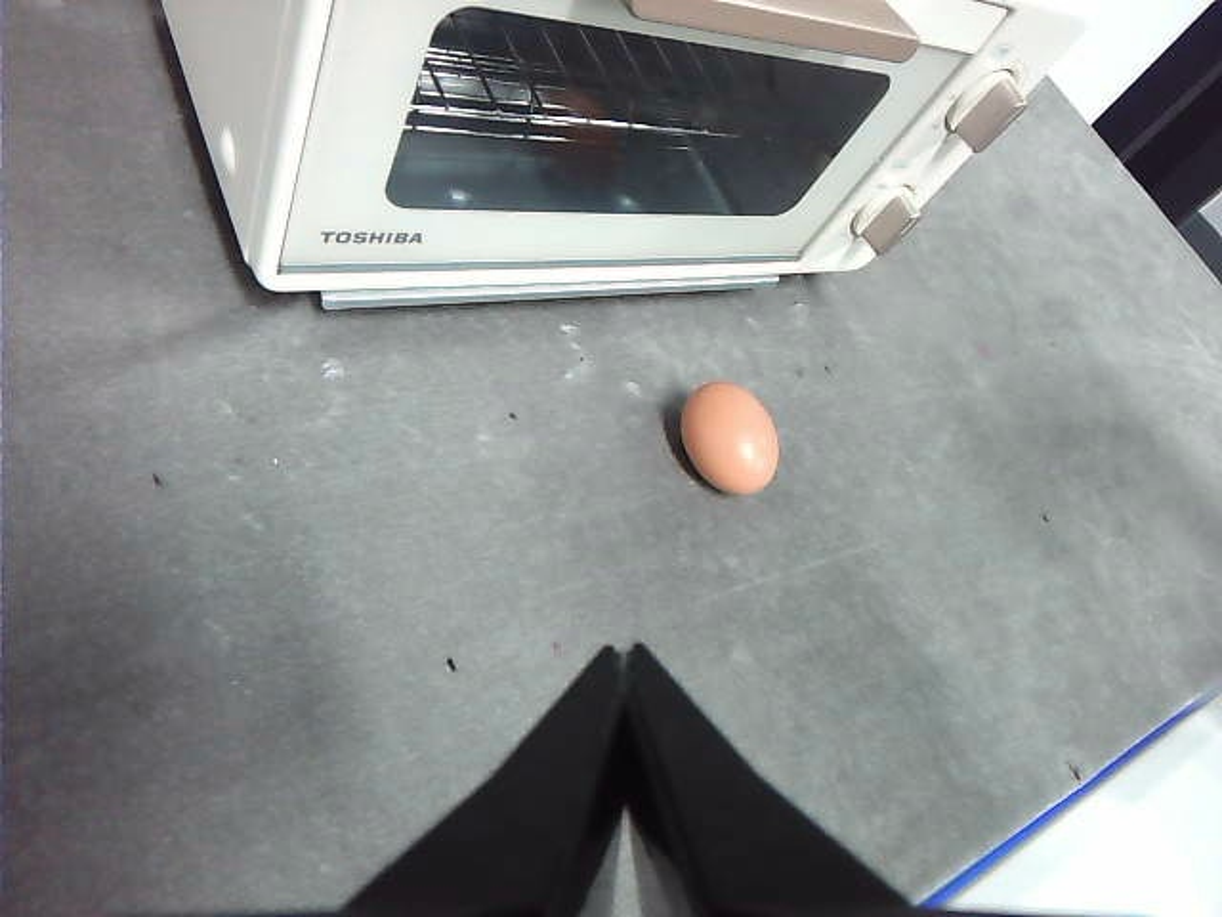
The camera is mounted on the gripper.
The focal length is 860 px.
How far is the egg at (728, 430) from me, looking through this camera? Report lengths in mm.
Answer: The camera is 414 millimetres from the egg at (728, 430).
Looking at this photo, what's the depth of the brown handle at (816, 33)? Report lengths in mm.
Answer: 307 millimetres or so.
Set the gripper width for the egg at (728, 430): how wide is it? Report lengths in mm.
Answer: The egg at (728, 430): about 47 millimetres.
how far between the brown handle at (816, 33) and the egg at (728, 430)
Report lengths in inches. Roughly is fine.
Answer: It's about 7 inches.
